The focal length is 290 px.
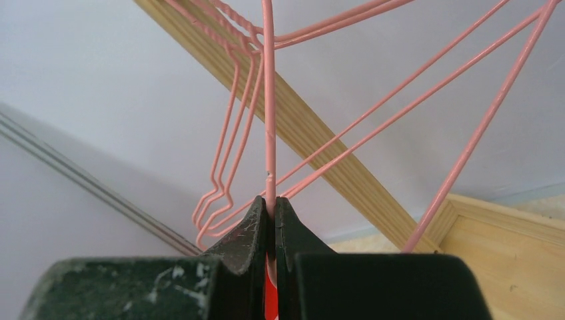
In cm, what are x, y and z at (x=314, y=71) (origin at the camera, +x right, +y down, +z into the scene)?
(4.9, -14.2, 45.4)

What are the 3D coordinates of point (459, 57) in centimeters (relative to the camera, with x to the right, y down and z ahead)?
(24.3, -14.4, 39.2)

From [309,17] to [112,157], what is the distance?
59.4 cm

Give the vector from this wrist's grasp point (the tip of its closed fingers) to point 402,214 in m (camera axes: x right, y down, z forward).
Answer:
(0.183, 0.058, 0.280)

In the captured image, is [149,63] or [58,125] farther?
[58,125]

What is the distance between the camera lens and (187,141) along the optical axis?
2.052 ft

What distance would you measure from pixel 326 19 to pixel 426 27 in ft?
0.437

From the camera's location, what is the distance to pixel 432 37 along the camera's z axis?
384 mm

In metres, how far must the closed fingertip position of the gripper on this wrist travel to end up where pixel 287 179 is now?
0.479

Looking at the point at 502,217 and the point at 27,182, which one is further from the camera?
the point at 27,182

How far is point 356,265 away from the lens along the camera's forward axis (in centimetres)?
3.4

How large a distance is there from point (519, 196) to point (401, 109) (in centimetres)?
26.5

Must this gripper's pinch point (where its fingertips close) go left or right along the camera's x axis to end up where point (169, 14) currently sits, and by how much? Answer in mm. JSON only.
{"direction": "left", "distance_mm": 96}

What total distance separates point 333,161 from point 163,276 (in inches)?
13.29

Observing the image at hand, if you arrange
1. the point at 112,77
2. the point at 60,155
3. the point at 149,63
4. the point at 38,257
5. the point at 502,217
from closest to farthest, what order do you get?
1. the point at 502,217
2. the point at 149,63
3. the point at 112,77
4. the point at 38,257
5. the point at 60,155

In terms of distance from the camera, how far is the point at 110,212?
822mm

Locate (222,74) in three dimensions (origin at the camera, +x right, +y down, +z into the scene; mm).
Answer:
(-59, -86, 283)

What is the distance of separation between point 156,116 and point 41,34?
0.770ft

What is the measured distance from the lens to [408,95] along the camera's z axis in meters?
0.445

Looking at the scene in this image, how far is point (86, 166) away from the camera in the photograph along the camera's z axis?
765 millimetres

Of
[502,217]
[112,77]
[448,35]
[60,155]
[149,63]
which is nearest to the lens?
[448,35]

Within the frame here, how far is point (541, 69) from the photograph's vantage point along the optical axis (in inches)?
14.79

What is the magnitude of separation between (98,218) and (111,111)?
35.1 centimetres

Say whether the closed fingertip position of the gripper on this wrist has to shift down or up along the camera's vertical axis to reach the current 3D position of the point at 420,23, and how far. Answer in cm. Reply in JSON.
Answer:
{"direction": "up", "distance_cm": 20.3}

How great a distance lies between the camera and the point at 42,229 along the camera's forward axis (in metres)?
0.690

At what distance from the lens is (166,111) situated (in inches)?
22.75
